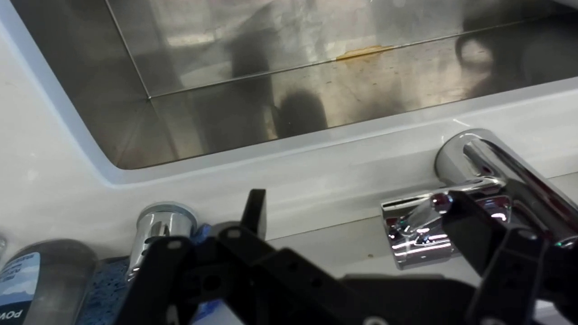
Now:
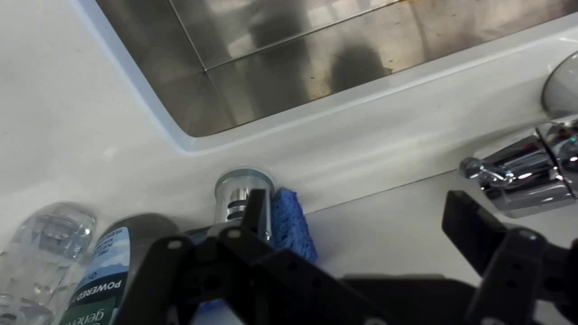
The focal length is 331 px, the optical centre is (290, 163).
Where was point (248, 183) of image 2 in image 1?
[171, 219]
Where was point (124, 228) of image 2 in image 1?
[36, 254]
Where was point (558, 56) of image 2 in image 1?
[449, 133]
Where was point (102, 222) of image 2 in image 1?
[13, 245]
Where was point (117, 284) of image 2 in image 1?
[17, 314]
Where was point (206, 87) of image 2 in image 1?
[146, 115]
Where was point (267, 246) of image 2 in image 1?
on the gripper
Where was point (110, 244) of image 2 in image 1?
[17, 270]
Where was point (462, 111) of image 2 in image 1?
[370, 170]
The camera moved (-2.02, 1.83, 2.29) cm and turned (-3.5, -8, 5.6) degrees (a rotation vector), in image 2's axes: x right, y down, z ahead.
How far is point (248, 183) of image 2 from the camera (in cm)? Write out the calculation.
In image 1: (171, 219)
Lens distortion: small
With the camera's turn undone = (171, 219) rotated by (3.5, 8, -5.6) degrees = (226, 205)
Parallax in x = 226 − 248 = -22 px
Pixels from centre = 226 − 290 = -64 px
Depth = (focal length × move right − pixels from centre × move ahead) ÷ parallax = (331 × (-2.02) − (-64) × 2.29) ÷ (-22) = (-668.62 − (-146.56)) ÷ (-22) = -522.06 ÷ (-22) = 23.7 cm
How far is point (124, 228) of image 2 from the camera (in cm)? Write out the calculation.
In image 1: (36, 254)
Lens distortion: small
With the camera's turn undone = (36, 254) rotated by (3.5, 8, -5.6) degrees = (114, 245)
Parallax in y = 245 − 228 = 17 px
Pixels from centre = 245 − 163 = 82 px
Depth = (focal length × move down − pixels from centre × move ahead) ÷ parallax = (331 × 1.83 − 82 × 2.29) ÷ 17 = (605.73 − 187.78) ÷ 17 = 417.95 ÷ 17 = 24.6 cm
